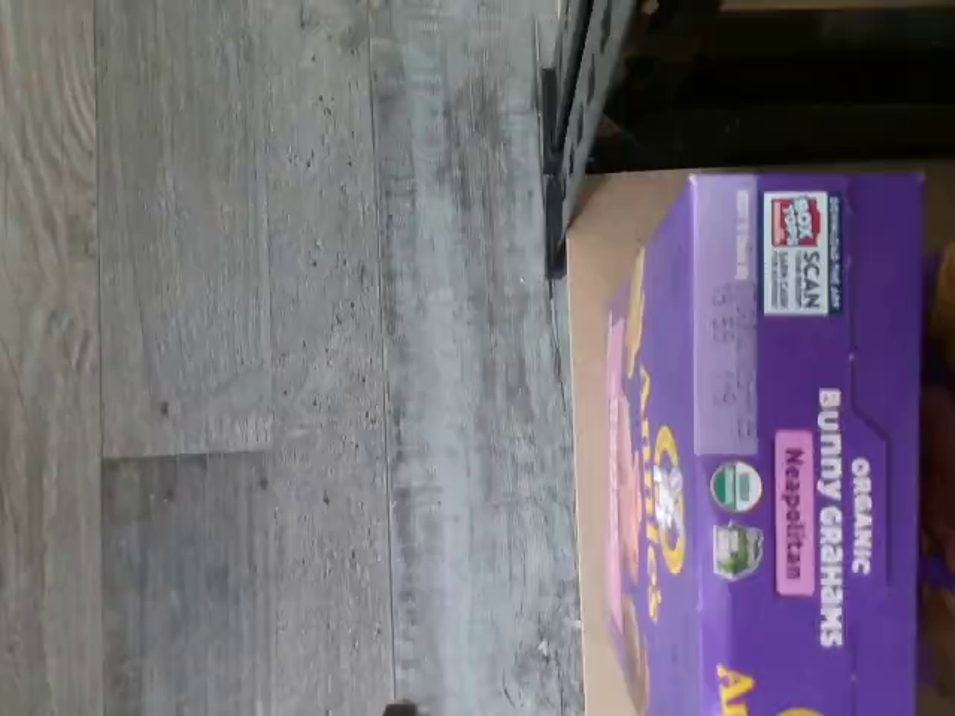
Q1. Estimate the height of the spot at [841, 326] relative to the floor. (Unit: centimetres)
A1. 27.6

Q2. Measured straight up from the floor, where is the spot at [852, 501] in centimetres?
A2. 27.5

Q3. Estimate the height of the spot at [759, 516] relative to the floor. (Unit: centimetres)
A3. 27.4

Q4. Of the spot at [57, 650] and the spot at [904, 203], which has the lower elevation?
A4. spot at [57, 650]

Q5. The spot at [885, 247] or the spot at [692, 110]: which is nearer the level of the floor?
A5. spot at [692, 110]

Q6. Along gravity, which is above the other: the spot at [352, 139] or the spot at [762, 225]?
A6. spot at [762, 225]

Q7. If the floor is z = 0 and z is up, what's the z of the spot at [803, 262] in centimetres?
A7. 27.5

